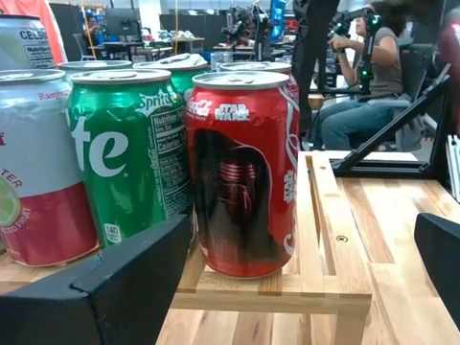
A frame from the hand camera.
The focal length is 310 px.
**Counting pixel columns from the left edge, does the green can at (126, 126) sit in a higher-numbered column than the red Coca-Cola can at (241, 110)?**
no

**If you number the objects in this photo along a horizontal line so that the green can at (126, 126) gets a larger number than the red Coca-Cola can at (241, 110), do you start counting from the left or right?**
right

